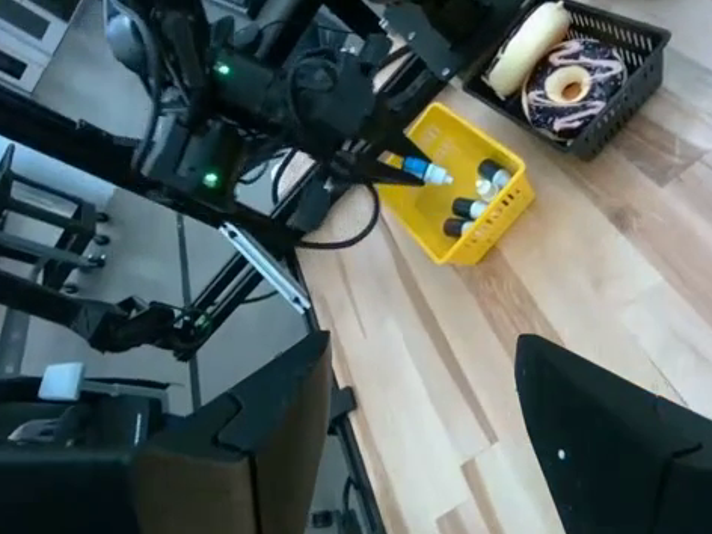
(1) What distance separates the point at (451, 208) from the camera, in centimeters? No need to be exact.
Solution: Around 50 centimeters
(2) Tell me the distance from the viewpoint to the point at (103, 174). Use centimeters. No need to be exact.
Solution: Around 53 centimeters
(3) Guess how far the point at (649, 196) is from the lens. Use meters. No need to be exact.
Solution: Around 0.37 meters
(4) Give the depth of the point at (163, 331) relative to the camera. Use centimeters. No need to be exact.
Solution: Around 77 centimeters
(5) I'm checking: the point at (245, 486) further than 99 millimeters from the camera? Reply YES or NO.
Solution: NO
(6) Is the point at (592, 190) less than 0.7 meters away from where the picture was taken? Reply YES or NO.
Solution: YES
